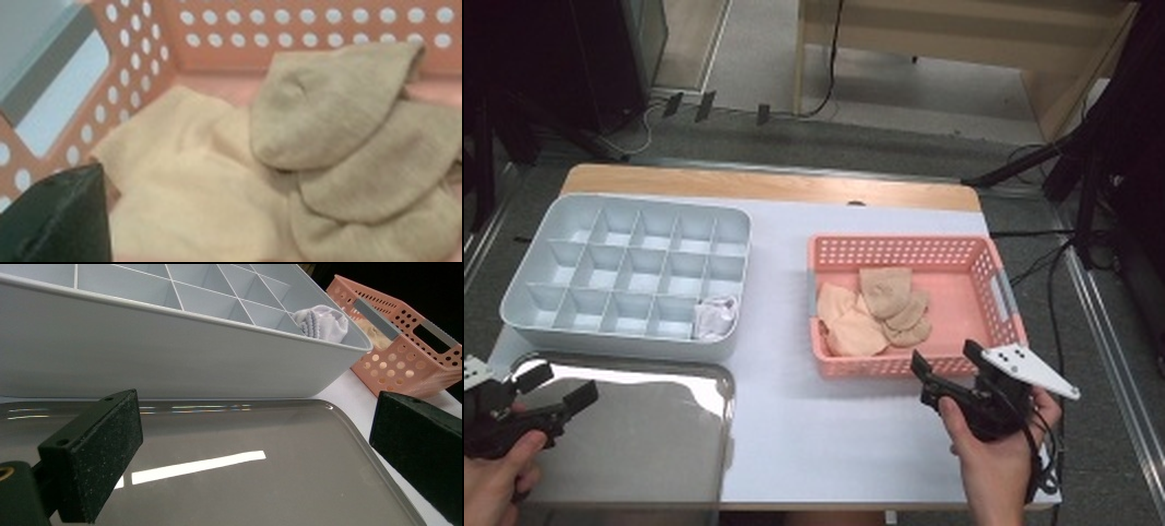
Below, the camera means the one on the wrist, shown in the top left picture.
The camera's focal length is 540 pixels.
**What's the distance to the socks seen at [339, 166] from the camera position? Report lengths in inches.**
9.1 inches

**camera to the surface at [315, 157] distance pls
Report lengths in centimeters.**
23.3 centimeters

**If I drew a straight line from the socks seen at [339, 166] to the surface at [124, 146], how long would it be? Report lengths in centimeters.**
11.2 centimeters

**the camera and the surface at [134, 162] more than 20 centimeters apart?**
yes

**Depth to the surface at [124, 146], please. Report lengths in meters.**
0.280 meters

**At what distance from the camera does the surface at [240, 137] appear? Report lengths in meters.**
0.260 meters

